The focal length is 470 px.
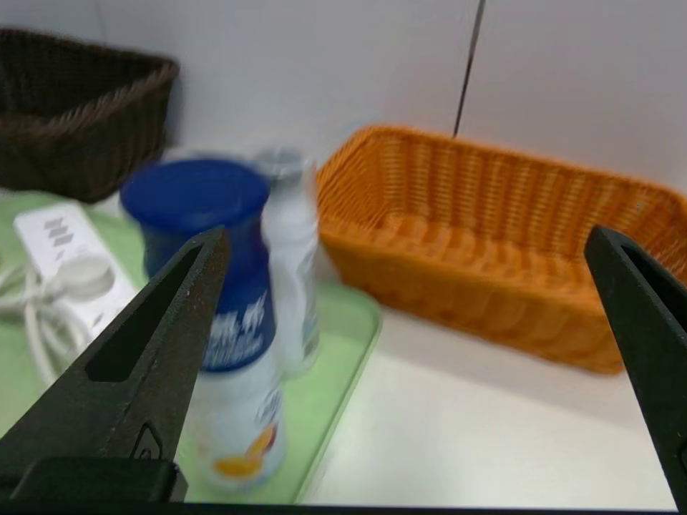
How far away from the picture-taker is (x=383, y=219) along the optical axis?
466 mm

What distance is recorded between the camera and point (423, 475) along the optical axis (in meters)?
0.267

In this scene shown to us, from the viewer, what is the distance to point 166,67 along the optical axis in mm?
483

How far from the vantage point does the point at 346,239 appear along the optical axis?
306 millimetres

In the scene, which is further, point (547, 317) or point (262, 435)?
point (547, 317)

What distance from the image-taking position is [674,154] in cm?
37.9

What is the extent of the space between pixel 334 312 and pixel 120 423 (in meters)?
0.297

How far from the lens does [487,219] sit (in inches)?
17.56

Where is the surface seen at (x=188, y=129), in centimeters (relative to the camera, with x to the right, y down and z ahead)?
(-18.2, -15.1, 56.1)

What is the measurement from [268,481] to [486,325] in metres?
0.185

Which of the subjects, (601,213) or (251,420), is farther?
(601,213)

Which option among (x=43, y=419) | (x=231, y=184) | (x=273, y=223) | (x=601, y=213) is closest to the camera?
(x=43, y=419)

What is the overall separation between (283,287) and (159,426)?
182 millimetres

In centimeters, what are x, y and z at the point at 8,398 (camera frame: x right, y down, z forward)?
(-20.3, 8.6, 29.0)

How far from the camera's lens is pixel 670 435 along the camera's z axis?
3.28 inches

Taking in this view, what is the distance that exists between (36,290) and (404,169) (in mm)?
316

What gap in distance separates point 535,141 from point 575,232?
3.61 inches

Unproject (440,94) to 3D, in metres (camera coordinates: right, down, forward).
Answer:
(0.089, -0.149, 0.422)

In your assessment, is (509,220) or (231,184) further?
(509,220)

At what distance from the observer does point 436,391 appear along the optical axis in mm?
315

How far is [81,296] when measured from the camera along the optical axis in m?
0.315

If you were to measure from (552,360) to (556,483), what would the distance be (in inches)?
3.88

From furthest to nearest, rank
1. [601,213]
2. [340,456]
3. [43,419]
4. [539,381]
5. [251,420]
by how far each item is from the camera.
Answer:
[601,213], [539,381], [340,456], [251,420], [43,419]
